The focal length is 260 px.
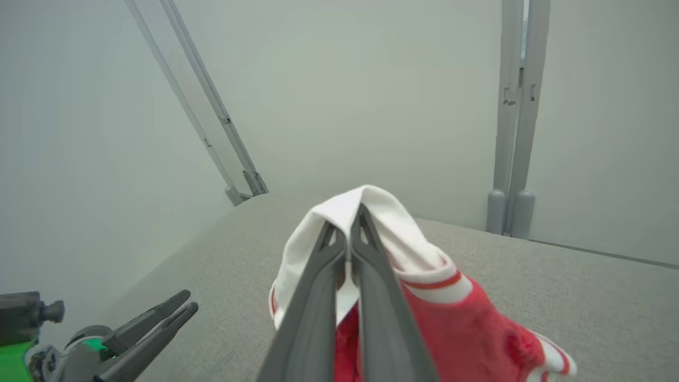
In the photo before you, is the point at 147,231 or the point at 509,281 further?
the point at 147,231

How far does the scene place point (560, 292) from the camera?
11.41 inches

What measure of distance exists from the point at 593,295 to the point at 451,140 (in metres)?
0.381

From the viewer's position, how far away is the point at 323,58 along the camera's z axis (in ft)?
2.066

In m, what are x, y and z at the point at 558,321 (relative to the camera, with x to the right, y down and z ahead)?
(0.230, 0.138, 0.264)

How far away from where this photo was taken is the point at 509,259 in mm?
342

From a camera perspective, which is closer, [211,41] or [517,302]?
[517,302]

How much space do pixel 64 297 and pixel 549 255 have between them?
38.87 inches

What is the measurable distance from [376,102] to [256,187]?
612 millimetres

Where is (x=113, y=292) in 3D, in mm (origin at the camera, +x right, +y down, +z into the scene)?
(-606, 275, 680)

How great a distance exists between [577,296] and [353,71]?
1.854ft

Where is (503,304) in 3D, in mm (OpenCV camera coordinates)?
(185, 129, 288)

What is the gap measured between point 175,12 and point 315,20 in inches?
20.10

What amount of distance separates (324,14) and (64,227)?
787 millimetres

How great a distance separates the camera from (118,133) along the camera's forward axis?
68.1 cm

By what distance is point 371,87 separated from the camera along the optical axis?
60.9 cm

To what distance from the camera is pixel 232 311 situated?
1.258 ft

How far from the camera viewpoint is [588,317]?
0.853ft

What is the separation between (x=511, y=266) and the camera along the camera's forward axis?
0.333m

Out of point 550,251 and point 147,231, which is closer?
point 550,251

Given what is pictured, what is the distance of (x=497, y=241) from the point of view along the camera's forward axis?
14.79 inches
